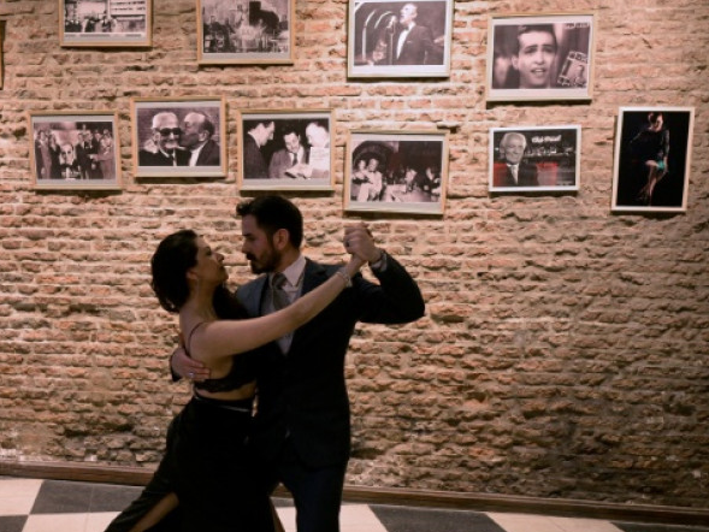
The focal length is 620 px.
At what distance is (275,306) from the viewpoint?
7.56 ft

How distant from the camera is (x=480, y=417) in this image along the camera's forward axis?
3.85 m

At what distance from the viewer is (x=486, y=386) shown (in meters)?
3.84

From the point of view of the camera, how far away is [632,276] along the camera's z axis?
12.4 ft

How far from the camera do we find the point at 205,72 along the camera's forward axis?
12.2ft

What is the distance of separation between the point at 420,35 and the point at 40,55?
2.33 meters

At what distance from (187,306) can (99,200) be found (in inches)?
81.2

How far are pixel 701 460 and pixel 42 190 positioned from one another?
434cm

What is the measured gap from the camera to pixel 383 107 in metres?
3.73

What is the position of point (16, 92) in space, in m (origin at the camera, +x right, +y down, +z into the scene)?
(-2.13, -1.10, 3.75)

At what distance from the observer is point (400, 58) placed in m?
3.69

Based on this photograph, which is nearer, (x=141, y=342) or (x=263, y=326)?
(x=263, y=326)

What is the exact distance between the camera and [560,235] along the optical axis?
3777 mm

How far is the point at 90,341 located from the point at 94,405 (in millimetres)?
415

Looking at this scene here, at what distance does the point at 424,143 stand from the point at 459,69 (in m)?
0.47

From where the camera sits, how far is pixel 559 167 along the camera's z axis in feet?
12.3

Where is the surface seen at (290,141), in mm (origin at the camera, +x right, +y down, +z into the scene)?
(-389, -750, 3732)

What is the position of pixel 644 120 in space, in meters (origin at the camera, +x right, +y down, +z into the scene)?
(1.63, -0.82, 3.70)

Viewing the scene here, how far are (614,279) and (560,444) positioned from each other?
1.03 meters

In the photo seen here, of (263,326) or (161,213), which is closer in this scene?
(263,326)

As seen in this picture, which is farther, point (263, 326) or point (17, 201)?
point (17, 201)
